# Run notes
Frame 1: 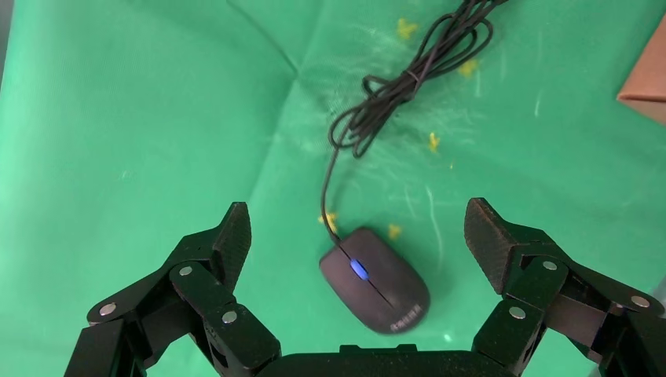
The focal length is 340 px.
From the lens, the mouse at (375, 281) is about eleven inches away.
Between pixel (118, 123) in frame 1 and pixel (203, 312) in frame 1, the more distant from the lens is pixel (118, 123) in frame 1.
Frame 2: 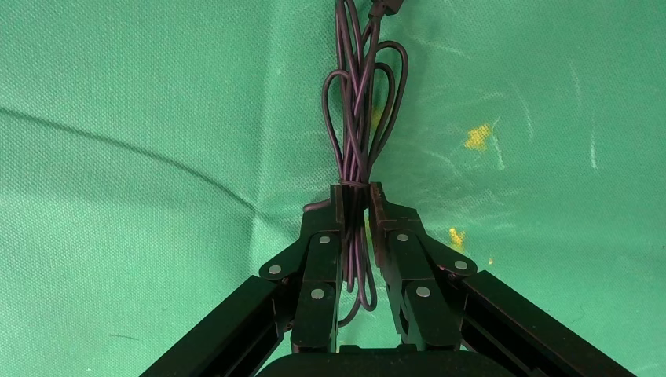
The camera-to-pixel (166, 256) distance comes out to seven inches.
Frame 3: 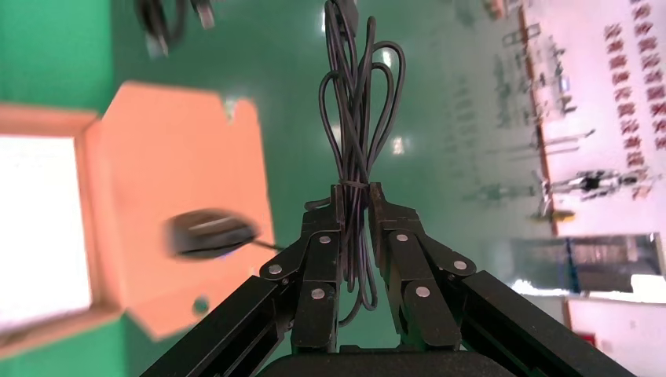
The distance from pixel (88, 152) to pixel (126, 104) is three inches.
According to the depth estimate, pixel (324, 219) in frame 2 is five inches from the camera.
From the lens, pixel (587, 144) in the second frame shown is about seven inches away.
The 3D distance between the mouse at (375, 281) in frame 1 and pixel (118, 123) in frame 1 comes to nine inches.
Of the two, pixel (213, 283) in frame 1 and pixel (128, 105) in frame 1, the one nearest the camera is pixel (213, 283) in frame 1.
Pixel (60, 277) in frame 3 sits fifteen inches from the camera.
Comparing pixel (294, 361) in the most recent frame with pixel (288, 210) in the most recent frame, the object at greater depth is pixel (288, 210) in the most recent frame.
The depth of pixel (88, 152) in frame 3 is sixteen inches.
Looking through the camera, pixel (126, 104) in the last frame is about seventeen inches away.
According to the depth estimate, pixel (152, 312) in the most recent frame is sixteen inches from the camera.
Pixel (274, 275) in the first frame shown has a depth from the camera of eleven inches.
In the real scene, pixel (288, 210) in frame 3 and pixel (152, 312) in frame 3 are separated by ten inches, point to point.
